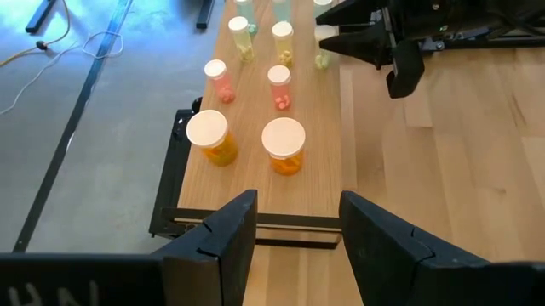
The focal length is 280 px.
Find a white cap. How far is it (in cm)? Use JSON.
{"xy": [283, 135], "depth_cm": 29.9}
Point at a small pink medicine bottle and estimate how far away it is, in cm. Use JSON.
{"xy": [215, 68], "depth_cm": 35.8}
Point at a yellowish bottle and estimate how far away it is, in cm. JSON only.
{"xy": [239, 21], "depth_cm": 38.0}
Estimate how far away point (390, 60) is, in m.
0.331
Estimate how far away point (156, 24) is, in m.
2.012
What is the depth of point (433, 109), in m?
0.529
